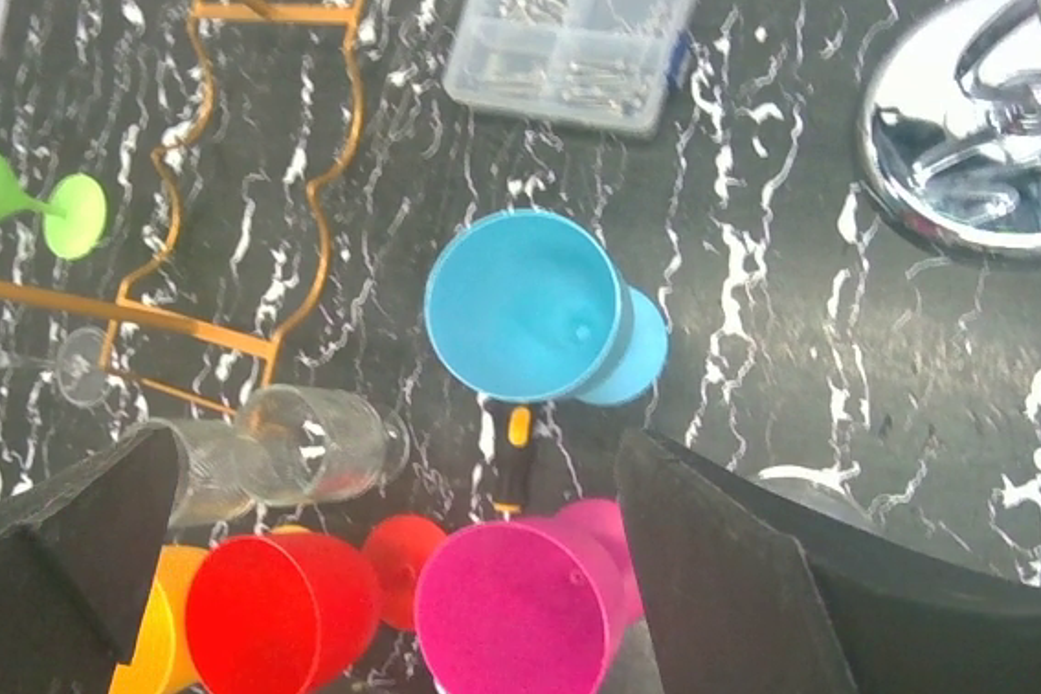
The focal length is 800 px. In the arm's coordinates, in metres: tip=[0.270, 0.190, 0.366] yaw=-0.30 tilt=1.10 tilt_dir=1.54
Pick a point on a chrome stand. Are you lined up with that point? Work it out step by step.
Chrome stand: at (1018, 122)
Going straight down, the gripper lands at: (668, 456)
Offset right in the picture ≈ 0.179 m
Offset up in the picture ≈ 0.160 m
Picture right, in the arm's axes = (cos(yaw), sin(yaw)) = (cos(-0.30), sin(-0.30)) = (0.955, -0.296)
Picture up, in the arm's axes = (-sin(yaw), cos(yaw)) = (0.296, 0.955)
Move = offset right × picture right + offset up × picture up = 0.179 × (0.955, -0.296) + 0.160 × (0.296, 0.955) = (0.218, 0.100) m
Target = tip + move = (0.270, 0.190) + (0.218, 0.100) = (0.488, 0.290) m
Length of the move = √(0.218² + 0.100²) = 0.240 m
Lined up (within 0.02 m)? 0.240 ≥ 0.02, so no
